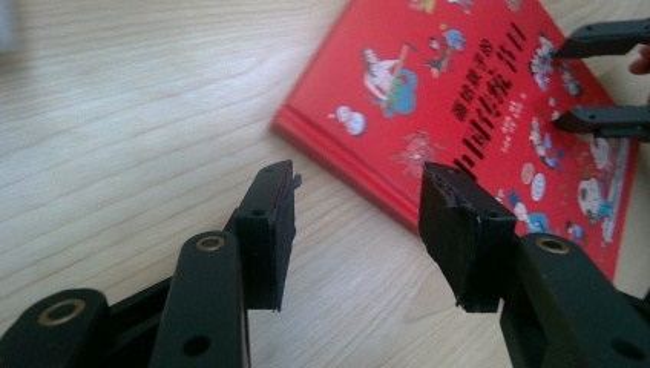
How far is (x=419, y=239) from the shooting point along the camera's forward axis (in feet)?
0.531

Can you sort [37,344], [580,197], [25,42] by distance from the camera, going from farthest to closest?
[580,197], [25,42], [37,344]

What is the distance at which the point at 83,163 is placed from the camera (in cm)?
10.3

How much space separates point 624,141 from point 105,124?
1.063 ft

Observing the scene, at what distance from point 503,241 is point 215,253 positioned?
0.202 feet

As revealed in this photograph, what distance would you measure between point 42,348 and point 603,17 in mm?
381

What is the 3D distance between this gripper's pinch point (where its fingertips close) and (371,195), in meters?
0.031

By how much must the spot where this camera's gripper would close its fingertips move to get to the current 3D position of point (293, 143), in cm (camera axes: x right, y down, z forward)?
(-2.2, -1.8, 2.0)

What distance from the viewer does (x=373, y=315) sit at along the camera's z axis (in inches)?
5.75

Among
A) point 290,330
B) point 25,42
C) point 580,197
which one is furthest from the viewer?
point 580,197

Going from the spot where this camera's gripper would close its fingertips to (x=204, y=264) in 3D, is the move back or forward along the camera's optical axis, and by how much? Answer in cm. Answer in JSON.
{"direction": "back", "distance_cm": 4.8}

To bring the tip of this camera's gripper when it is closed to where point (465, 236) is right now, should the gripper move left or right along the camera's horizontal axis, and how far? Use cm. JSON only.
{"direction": "right", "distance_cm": 2.3}

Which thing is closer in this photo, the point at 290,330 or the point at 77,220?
the point at 77,220

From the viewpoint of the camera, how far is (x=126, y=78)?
110 millimetres

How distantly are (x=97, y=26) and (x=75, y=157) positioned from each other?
0.142 feet

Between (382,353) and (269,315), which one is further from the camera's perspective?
(382,353)

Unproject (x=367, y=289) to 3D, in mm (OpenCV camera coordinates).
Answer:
(18, 46, 146)

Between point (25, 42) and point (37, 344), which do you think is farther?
point (25, 42)

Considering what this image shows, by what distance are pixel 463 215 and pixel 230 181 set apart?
0.081 m

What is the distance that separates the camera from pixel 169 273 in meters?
0.111

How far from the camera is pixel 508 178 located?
0.590ft

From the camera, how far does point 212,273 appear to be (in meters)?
0.061

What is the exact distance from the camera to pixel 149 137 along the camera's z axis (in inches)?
4.39

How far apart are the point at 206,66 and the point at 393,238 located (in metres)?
0.107

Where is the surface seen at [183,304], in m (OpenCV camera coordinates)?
(-0.023, 0.020, 0.054)

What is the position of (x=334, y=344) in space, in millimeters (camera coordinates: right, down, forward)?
(4, 66, 136)

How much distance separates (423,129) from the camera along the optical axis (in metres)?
0.155
